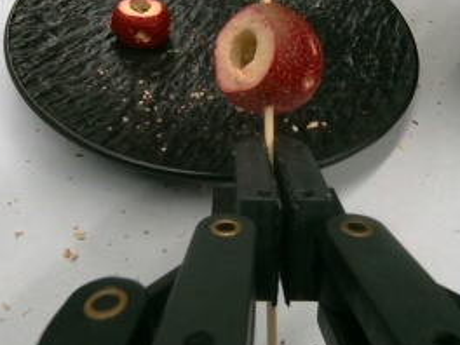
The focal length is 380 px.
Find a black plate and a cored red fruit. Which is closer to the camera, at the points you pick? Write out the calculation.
Black plate: at (133, 101), depth ≈ 16.8 cm
Cored red fruit: at (267, 46), depth ≈ 8.2 cm
Compare the depths: 8.2 < 16.8
Closer: cored red fruit
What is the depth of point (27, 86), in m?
0.156
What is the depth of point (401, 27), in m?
0.208
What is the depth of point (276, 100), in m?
0.089
